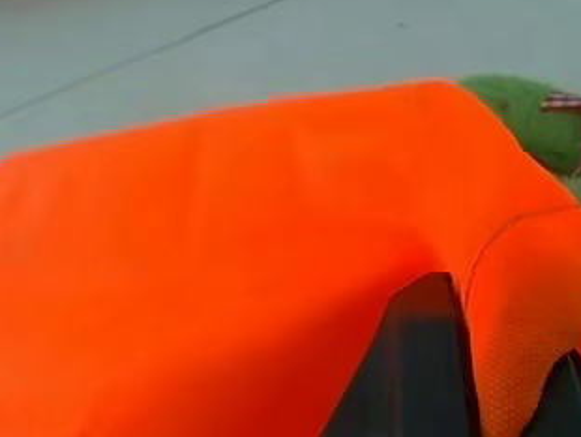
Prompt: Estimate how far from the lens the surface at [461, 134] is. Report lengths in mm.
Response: It's roughly 110 millimeters from the lens.

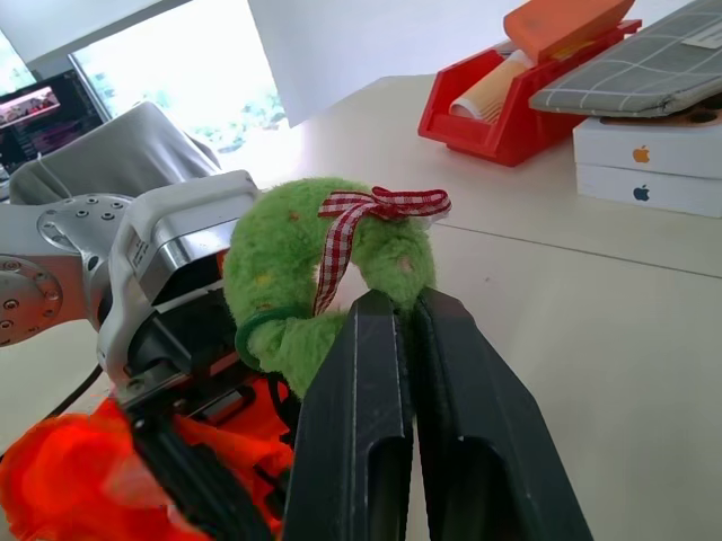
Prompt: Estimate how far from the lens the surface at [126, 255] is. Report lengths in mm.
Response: It's roughly 163 millimeters from the lens.

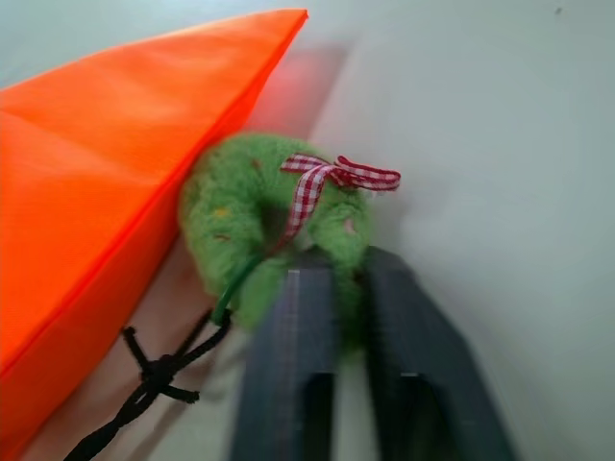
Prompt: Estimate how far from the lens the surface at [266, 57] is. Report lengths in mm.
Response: It's roughly 143 millimeters from the lens.

